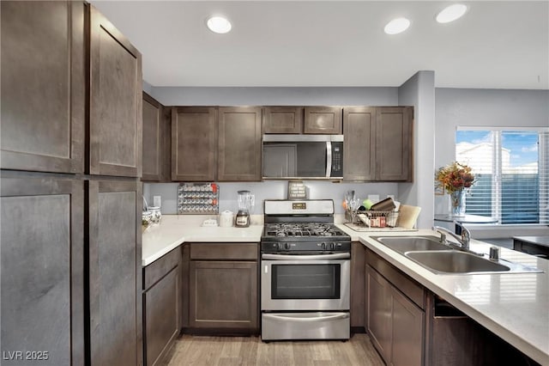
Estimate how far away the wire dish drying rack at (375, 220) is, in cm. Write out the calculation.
Edge pixels: (357, 218), (397, 219)
Real size ≈ 40.7 cm
Apparent size = √((397 - 357)² + (219 - 218)²) = 40 px
Focal length ≈ 270 px
Distance from the camera = focal length × real size / apparent size = 270 × 40.7 / 40 = 274.7 cm
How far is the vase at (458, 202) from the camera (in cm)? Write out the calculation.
Edge pixels: (457, 190), (459, 216)
Real size ≈ 28.7 cm
Apparent size = √((459 - 457)² + (216 - 190)²) = 26 px
Distance from the camera = focal length × real size / apparent size = 270 × 28.7 / 26 = 298.0 cm
